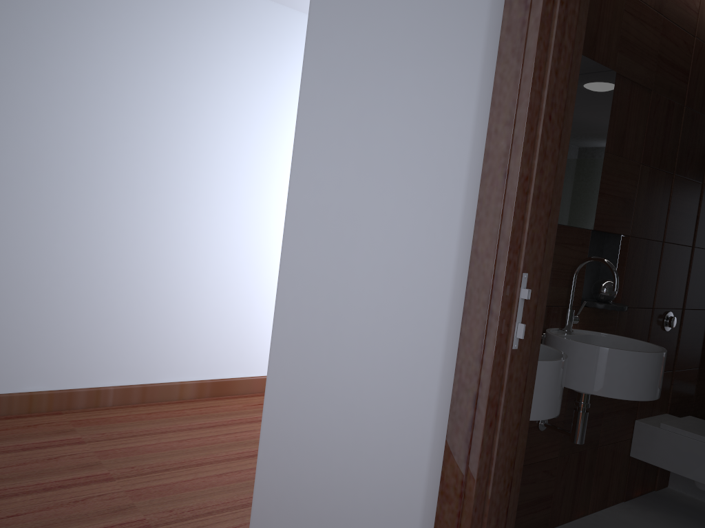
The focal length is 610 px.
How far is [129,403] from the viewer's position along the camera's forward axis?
3.47 meters

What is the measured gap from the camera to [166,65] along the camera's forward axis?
3386mm

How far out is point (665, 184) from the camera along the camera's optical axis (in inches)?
111

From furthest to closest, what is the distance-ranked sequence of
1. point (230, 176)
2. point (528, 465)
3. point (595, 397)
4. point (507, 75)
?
point (230, 176) → point (595, 397) → point (528, 465) → point (507, 75)

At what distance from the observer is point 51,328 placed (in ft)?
10.5

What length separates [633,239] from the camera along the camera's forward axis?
2.70 metres

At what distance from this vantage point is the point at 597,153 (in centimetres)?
243

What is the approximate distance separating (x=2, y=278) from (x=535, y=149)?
2.85 meters

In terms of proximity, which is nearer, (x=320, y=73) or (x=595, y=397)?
(x=320, y=73)

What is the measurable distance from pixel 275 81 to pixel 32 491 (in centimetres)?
261

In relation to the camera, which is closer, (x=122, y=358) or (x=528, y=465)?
(x=528, y=465)

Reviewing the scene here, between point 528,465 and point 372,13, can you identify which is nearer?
point 372,13

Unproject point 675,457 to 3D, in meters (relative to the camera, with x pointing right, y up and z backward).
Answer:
(1.46, -0.88, -2.77)

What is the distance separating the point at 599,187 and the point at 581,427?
3.12ft

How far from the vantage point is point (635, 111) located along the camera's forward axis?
2580 millimetres

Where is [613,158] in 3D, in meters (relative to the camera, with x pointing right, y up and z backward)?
(1.08, 0.44, -2.52)

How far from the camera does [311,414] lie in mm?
1567

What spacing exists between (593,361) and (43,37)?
9.51ft

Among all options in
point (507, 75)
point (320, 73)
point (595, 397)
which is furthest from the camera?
point (595, 397)

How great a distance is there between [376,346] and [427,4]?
29.9 inches

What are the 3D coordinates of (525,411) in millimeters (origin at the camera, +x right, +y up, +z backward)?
(336, -286, -1183)

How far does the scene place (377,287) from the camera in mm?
1395

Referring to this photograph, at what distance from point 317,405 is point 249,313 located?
2.43 metres
